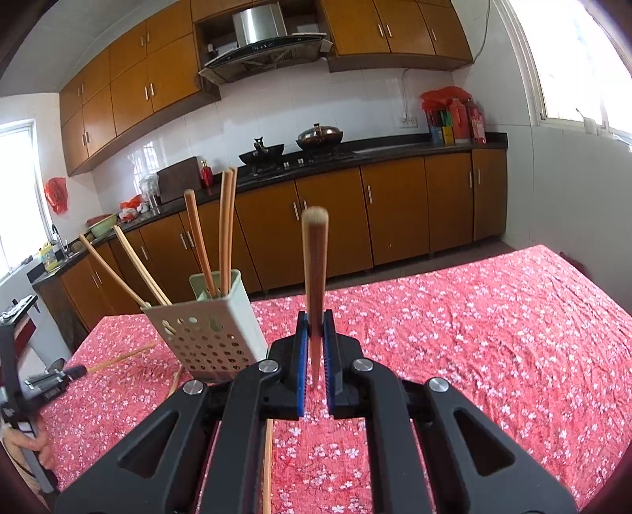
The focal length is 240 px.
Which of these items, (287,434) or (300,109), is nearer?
(287,434)

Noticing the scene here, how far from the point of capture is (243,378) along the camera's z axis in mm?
67

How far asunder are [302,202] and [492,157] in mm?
1381

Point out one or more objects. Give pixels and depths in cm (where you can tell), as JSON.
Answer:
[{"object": "darker chopstick", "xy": [315, 265]}, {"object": "holder", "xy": [213, 332], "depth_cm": 25.3}]

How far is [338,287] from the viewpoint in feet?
5.189

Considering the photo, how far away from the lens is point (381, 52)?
116.6cm

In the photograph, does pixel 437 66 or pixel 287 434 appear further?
pixel 437 66

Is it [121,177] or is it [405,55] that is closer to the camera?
[405,55]

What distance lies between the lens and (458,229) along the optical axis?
1.511 meters

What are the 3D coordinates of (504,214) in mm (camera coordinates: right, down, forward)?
(1470, -334, 1465)

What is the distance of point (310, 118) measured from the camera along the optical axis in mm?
1678

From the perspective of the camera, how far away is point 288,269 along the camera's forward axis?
157.8 cm

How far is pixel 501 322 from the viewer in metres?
0.280

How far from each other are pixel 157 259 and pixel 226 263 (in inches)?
65.01

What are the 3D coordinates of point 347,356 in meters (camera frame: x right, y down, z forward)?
(0.011, 0.035, 0.082)

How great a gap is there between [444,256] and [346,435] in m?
1.684

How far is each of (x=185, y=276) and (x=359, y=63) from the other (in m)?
2.005

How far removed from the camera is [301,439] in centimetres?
20.8
